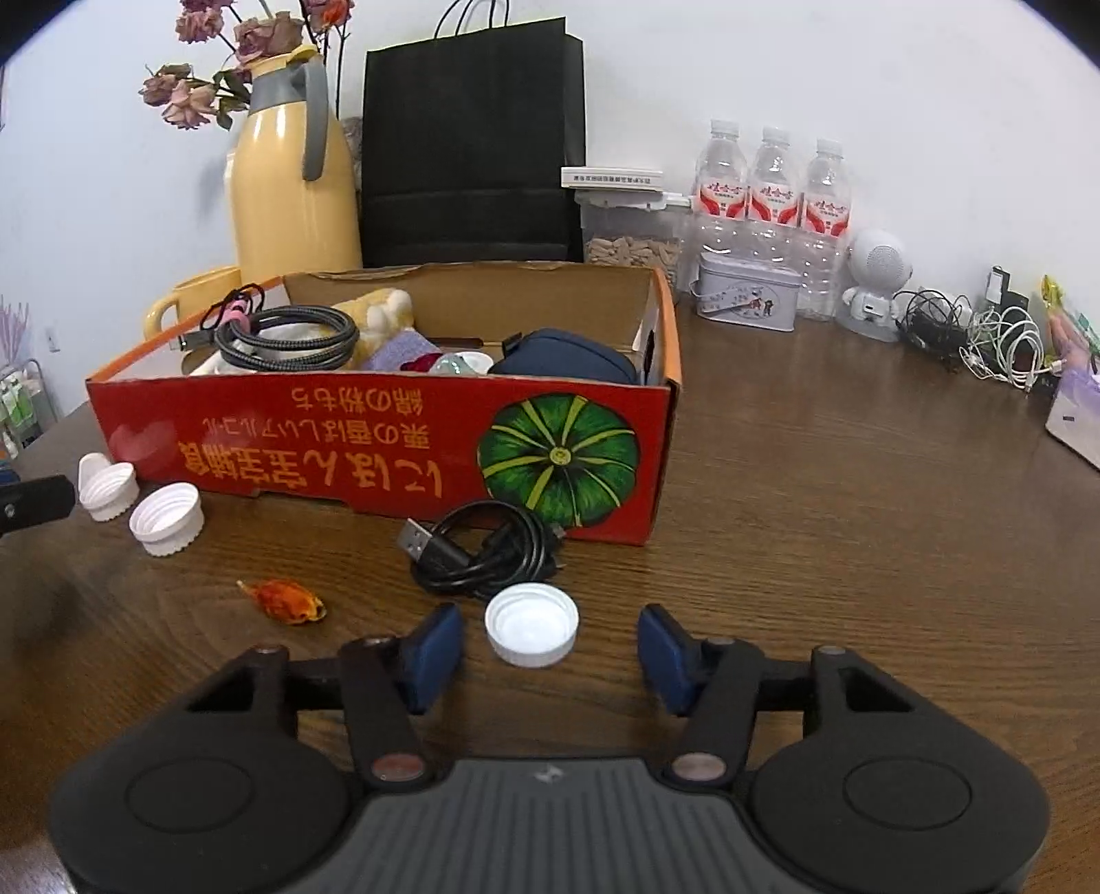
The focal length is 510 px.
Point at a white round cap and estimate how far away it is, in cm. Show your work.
Pixel: (533, 622)
Endpoints: (485, 625), (578, 625)
Size in pixels = 578 - 485 = 93 px
Real size ≈ 3.0 cm
Depth = focal length × real size / size in pixels = 510 × 3.0 / 93 = 16.5 cm
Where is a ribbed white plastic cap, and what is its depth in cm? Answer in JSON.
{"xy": [727, 128], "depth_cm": 44.2}
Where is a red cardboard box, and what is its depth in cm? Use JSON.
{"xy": [418, 445], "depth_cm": 18.9}
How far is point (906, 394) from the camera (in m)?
0.360
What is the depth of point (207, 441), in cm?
20.7
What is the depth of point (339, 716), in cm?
13.1
